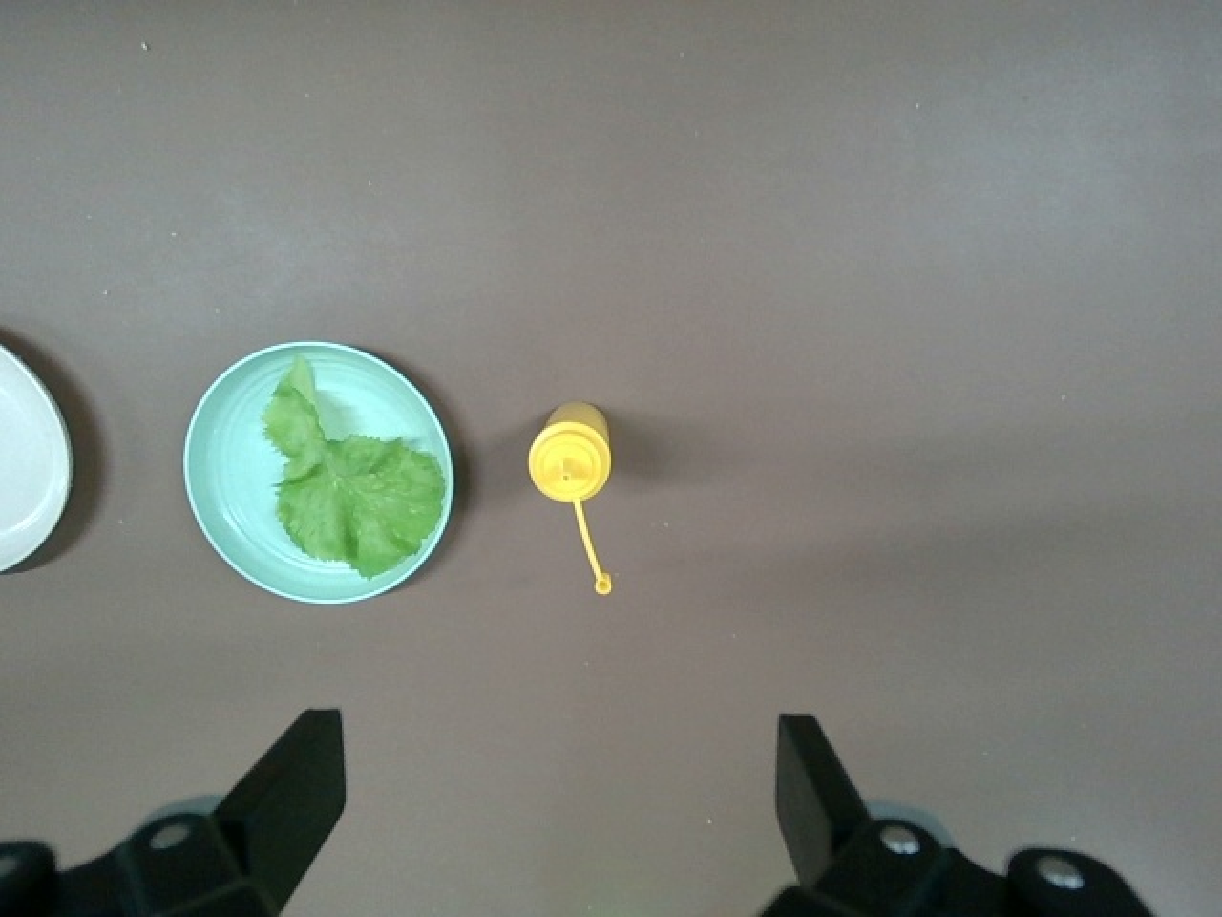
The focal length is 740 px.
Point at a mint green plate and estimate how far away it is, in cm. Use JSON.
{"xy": [231, 463], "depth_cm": 55.8}
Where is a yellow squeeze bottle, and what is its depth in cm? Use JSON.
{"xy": [569, 453], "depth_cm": 41.7}
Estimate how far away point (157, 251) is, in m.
0.54
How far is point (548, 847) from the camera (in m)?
0.64
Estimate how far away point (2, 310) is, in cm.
54.2
